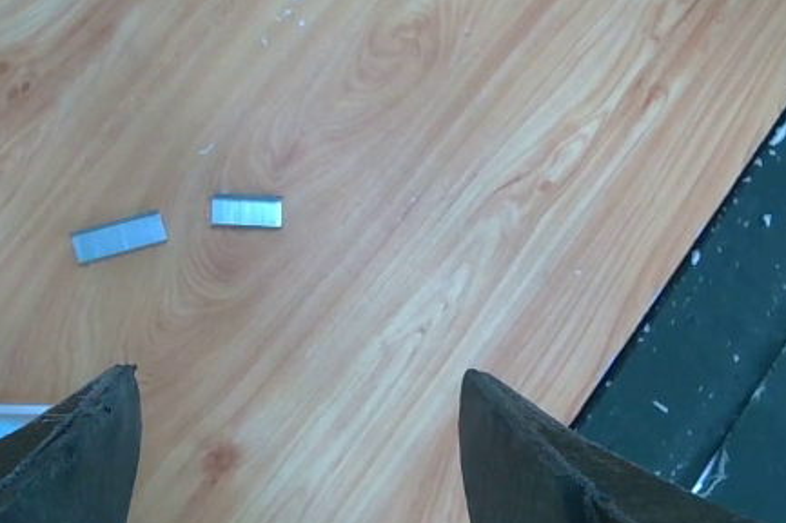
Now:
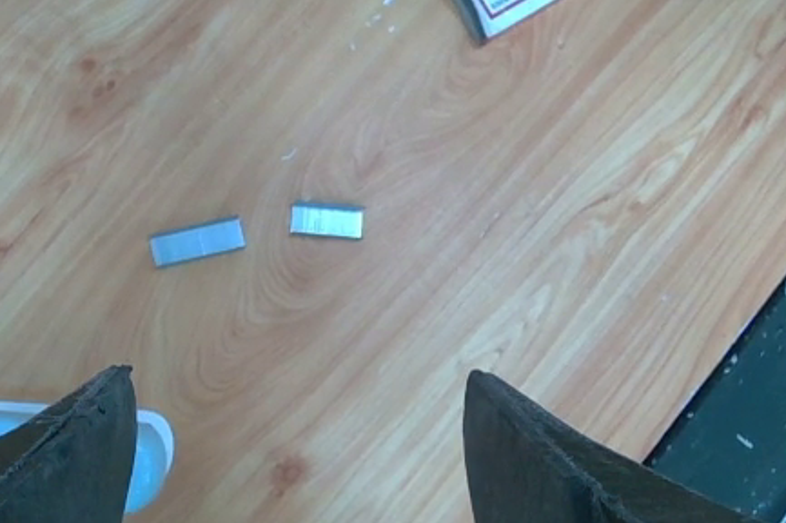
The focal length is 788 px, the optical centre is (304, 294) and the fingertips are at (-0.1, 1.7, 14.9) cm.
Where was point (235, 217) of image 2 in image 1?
[155, 212]
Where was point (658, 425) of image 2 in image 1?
[578, 395]
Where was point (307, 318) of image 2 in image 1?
[232, 308]
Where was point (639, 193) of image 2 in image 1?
[549, 173]
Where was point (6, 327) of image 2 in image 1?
out of view
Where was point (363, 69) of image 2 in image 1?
[276, 63]
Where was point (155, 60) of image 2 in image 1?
[69, 61]
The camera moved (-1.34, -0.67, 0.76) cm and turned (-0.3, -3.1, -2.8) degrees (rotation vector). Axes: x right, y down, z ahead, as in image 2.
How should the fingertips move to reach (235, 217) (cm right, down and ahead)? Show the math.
In image 1: (155, 212)
Lens distortion: small
With the camera's turn undone = (155, 212) rotated by (0.3, 3.1, 2.8) degrees = (203, 202)
Parallax in x = 203 − 235 = -32 px
Pixels from centre = 203 − 304 = -101 px
Depth = (focal length × move right − pixels from centre × move ahead) / parallax = (788 × (-1.34) − (-101) × 0.76) / (-32) = (-1055.92 − (-76.76)) / (-32) = -979.16 / (-32) = 30.6 cm
Right of the camera = (x − centre x) × depth / focal length = (235 − 304) × 30.6 / 788 = -2.7 cm
Down from the camera = (y − centre y) × depth / focal length = (217 − 294) × 30.6 / 788 = -3.0 cm
From the fingertips = (right, down, depth) − fingertips = (-2.7, -3.0, 30.6) − (-0.1, 1.7, 14.9) = (-2.6, -4.7, 15.7) cm
Between the fingers? no
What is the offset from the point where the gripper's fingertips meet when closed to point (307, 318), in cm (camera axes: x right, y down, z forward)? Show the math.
In image 1: (232, 308)
Lens distortion: small
With the camera's turn undone = (232, 308) rotated by (0.3, 3.1, 2.8) degrees = (274, 301)
Parallax in x = 274 − 307 = -33 px
Pixels from centre = 274 − 304 = -30 px
Depth = (focal length × move right − pixels from centre × move ahead) / parallax = (788 × (-1.34) − (-30) × 0.76) / (-33) = (-1055.92 − (-22.8)) / (-33) = -1033.12 / (-33) = 31.3 cm
Right of the camera = (x − centre x) × depth / focal length = (307 − 304) × 31.3 / 788 = 0.1 cm
Down from the camera = (y − centre y) × depth / focal length = (318 − 294) × 31.3 / 788 = 1.0 cm
From the fingertips = (right, down, depth) − fingertips = (0.1, 1.0, 31.3) − (-0.1, 1.7, 14.9) = (0.2, -0.7, 16.4) cm
Between the fingers? no
